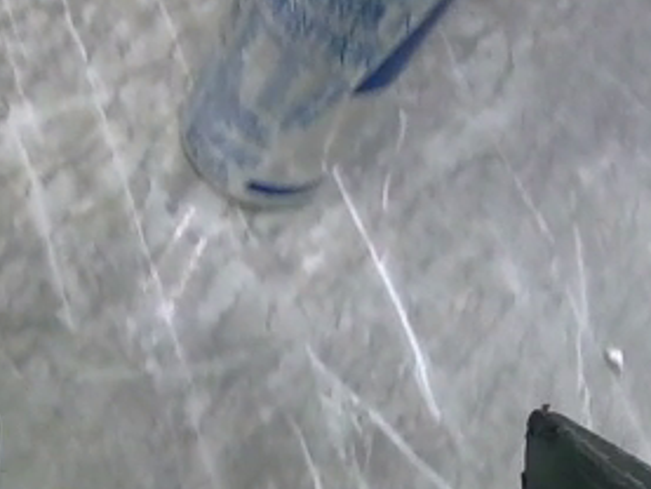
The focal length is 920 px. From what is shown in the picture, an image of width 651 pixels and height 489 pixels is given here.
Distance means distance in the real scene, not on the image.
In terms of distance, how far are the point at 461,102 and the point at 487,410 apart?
0.416 feet

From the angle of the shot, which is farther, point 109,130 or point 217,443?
point 109,130

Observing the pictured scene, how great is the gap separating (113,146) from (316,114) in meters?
0.073

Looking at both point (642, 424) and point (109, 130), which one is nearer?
point (109, 130)

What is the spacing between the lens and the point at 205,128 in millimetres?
291

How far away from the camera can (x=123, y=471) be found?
0.250m

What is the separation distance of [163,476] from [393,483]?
0.072m

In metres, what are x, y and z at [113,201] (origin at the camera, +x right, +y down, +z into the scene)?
(-0.066, -0.013, 0.288)

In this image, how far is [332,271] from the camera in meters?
0.308

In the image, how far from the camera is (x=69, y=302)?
26.7 centimetres

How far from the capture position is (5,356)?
0.252m

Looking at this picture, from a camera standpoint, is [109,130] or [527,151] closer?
[109,130]

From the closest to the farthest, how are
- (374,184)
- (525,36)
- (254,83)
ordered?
(254,83), (374,184), (525,36)

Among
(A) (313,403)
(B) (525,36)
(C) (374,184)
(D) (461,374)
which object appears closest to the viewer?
(A) (313,403)

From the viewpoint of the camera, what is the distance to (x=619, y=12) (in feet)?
1.430

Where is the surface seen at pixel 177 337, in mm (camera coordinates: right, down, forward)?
(-45, 28, 275)

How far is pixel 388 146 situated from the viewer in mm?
343

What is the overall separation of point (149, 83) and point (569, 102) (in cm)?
18.0

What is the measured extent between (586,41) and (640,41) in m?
0.033

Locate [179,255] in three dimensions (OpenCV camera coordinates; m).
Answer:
(-0.046, 0.004, 0.288)

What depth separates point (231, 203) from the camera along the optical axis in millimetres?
305

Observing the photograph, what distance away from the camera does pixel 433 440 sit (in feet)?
0.961

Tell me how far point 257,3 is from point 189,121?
66 mm
